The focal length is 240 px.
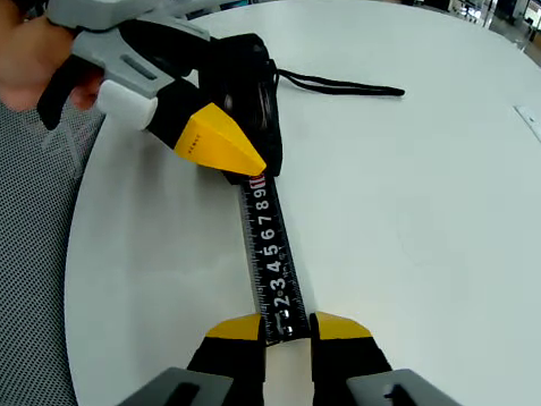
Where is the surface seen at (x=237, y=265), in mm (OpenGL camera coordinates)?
(-20, -38, -143)

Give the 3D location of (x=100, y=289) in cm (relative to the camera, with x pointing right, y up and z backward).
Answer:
(-13.3, -6.6, -14.3)

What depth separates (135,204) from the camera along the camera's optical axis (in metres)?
0.175

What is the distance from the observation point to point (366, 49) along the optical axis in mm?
253

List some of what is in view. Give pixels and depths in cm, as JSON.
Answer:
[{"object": "case", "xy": [254, 92], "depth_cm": 12.7}]

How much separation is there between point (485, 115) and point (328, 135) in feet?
0.692

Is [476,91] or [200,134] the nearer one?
[200,134]

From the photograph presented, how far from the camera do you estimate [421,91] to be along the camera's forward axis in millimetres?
204

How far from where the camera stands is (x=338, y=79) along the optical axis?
0.219 m

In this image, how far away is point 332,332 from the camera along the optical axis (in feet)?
0.274

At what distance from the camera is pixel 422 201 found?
0.146 m

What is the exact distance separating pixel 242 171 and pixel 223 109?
3.7 cm

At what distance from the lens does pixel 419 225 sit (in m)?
0.138

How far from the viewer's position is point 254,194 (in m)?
0.149

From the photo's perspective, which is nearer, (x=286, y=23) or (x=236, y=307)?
(x=236, y=307)

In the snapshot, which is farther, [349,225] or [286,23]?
[286,23]

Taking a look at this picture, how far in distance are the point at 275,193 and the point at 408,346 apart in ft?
0.414

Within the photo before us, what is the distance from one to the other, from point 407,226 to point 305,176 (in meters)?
0.079
